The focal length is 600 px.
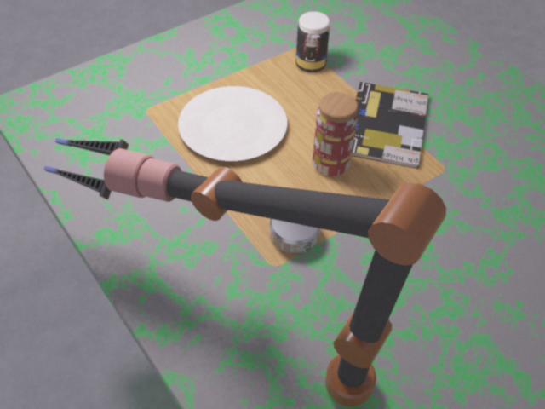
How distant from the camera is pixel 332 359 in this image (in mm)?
834

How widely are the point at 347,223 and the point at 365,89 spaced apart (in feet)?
2.338

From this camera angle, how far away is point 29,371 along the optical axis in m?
1.605

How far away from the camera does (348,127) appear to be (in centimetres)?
100.0

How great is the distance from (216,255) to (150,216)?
0.468ft

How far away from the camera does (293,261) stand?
3.199ft

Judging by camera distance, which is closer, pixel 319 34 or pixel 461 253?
pixel 461 253

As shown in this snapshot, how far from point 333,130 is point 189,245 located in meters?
0.308

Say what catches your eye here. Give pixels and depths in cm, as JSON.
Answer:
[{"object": "plate", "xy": [232, 123], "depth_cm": 117.5}]

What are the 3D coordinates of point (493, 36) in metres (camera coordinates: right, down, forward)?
(0.976, -0.743, 2.631)

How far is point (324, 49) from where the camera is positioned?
4.080 ft

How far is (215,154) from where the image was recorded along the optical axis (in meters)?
1.105

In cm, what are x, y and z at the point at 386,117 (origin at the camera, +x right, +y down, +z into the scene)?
(22.6, -17.4, 118.6)

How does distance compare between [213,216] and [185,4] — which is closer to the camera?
[213,216]

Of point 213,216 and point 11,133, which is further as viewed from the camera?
point 11,133

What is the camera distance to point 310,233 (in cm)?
96.7

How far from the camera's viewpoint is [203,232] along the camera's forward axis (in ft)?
3.310

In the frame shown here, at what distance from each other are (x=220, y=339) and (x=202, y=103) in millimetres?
515
